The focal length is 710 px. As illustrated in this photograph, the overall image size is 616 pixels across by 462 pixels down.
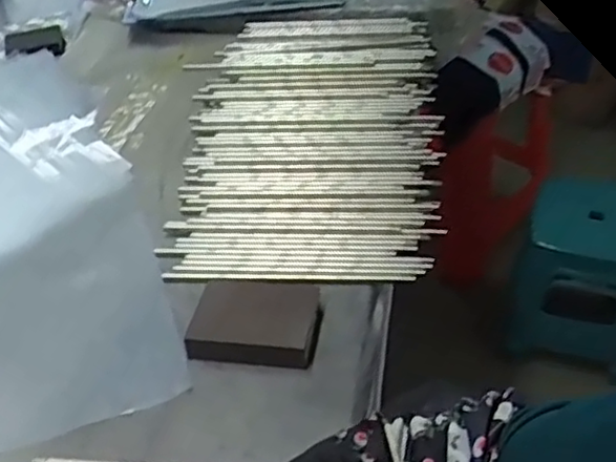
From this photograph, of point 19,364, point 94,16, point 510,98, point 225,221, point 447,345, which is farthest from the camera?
point 510,98

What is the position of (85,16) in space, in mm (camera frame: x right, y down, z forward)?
(-361, -348, 1155)

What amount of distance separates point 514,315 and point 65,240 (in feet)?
3.326

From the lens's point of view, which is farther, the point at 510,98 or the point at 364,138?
the point at 510,98

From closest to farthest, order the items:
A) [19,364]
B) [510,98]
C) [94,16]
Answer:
1. [19,364]
2. [94,16]
3. [510,98]

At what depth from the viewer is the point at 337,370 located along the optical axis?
0.564 metres

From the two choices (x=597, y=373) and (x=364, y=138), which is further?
(x=597, y=373)

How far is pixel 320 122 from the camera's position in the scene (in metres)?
0.798

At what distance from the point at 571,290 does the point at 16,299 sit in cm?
108.4

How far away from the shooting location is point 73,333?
0.603 metres

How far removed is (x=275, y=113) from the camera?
0.821 metres

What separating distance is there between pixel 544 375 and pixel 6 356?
4.056 feet

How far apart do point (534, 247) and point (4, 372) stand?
1.058 meters

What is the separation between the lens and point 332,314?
0.607 meters

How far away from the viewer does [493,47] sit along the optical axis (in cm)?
153.9

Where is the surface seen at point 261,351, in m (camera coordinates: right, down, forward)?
(-0.036, 0.094, 0.558)

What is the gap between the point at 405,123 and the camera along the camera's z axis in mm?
799

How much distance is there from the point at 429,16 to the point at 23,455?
803mm

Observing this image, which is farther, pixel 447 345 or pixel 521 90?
pixel 521 90

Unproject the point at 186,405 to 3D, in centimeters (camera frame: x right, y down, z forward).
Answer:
(-9.1, 13.0, 53.0)

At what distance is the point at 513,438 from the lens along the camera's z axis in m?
0.318

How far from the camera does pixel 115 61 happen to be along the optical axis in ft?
3.545

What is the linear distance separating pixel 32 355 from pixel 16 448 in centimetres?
9.2
